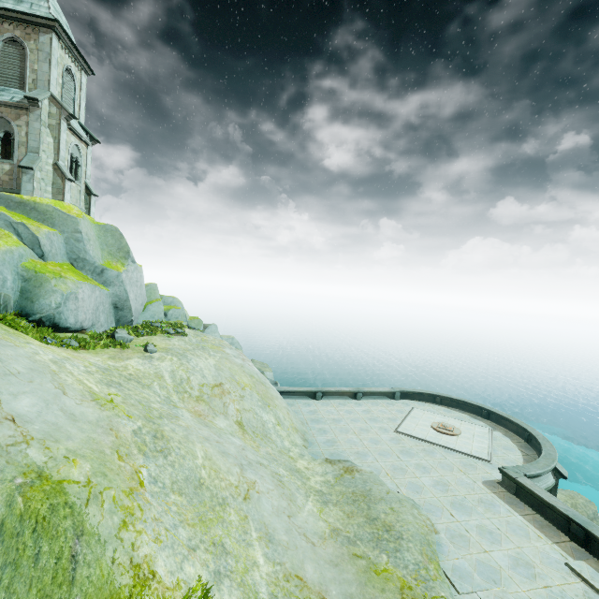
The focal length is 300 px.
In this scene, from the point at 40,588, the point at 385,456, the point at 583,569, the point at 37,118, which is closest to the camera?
the point at 40,588

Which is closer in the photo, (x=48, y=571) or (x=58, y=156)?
(x=48, y=571)

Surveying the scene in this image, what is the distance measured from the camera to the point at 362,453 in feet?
58.1

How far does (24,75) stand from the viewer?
21797 millimetres

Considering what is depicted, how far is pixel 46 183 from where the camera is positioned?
2227cm

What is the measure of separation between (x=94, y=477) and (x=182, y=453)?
3.24 metres

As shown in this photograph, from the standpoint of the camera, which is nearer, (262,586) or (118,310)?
(262,586)

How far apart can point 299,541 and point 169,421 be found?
6.04 meters

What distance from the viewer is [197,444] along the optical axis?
422 inches

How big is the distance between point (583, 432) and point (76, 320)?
94952 millimetres

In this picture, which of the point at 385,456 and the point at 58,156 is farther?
the point at 58,156

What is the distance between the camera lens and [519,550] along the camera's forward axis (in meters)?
11.6

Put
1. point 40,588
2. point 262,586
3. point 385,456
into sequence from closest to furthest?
point 40,588, point 262,586, point 385,456

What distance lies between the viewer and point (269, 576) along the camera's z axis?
845 cm

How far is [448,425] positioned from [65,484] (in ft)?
75.1

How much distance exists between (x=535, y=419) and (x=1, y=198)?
10077cm

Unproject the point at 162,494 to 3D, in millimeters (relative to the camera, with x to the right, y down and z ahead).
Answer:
(-3677, 5233, 8031)

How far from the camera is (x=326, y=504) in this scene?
40.8 ft

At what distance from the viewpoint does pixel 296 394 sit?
25.4 meters

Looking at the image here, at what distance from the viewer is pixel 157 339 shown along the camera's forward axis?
18.4 metres

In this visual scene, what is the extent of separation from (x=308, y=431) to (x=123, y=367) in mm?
12050

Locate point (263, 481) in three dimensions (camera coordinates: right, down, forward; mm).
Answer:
(-1401, 7075, 11641)

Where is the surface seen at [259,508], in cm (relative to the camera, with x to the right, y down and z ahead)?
(-138, 728, 1042)
